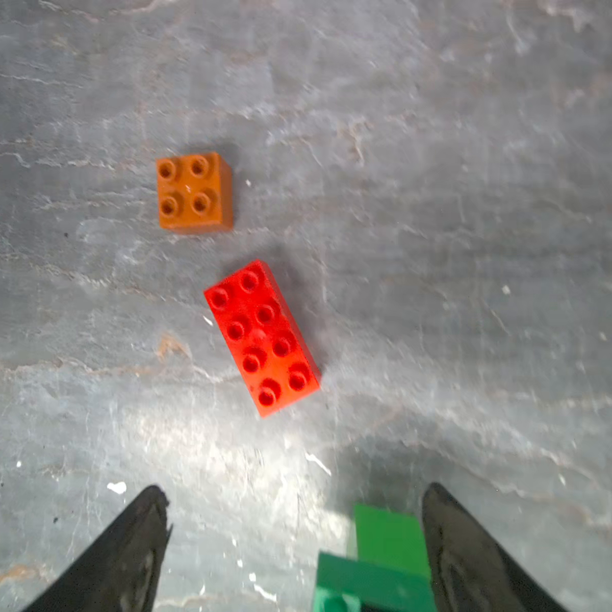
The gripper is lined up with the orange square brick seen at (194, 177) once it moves 0.05 meters left and 0.07 meters up.
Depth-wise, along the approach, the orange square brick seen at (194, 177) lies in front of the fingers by 0.11 meters.
